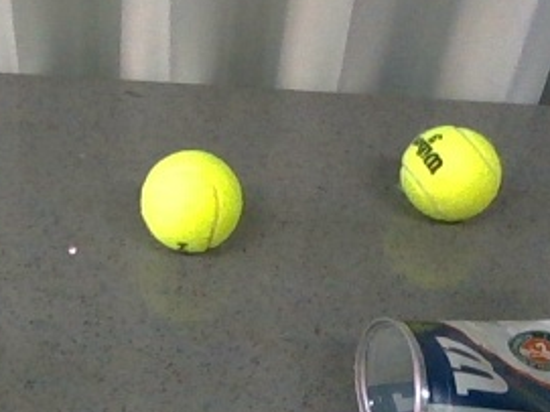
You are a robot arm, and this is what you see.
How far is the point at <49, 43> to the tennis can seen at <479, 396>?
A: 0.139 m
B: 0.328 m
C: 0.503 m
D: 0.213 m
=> C
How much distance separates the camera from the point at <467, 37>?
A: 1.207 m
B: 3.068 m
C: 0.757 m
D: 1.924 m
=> C
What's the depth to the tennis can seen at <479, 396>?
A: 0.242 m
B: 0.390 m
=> B
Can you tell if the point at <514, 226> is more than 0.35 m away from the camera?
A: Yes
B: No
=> A
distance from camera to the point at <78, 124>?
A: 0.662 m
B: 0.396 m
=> A
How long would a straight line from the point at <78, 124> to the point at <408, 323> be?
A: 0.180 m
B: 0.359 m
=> B
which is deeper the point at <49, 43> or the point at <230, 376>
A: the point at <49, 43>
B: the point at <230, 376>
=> A
